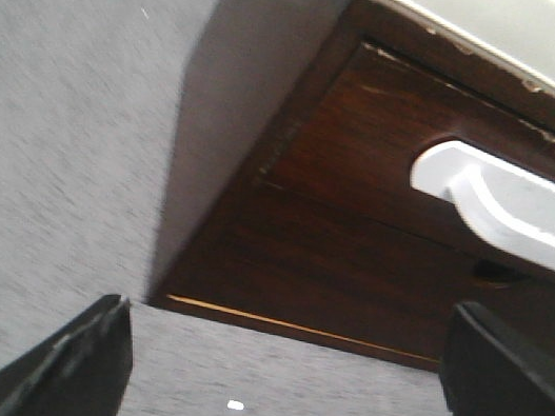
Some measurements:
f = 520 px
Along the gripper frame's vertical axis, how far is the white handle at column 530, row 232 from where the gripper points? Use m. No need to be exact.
down by 0.03
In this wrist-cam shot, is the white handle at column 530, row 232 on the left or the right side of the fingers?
right
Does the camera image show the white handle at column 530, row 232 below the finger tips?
no
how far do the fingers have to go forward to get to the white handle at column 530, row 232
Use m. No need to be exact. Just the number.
0.11
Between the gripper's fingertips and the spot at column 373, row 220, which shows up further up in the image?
the spot at column 373, row 220
